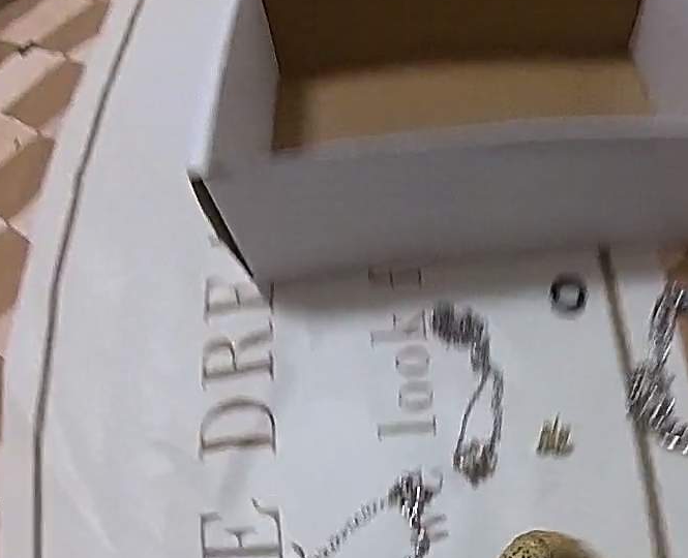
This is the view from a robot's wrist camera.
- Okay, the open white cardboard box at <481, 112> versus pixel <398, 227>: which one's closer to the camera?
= pixel <398, 227>
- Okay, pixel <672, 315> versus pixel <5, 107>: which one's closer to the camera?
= pixel <672, 315>
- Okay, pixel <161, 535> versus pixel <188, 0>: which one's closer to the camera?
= pixel <161, 535>
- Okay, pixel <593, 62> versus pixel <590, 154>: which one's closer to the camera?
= pixel <590, 154>
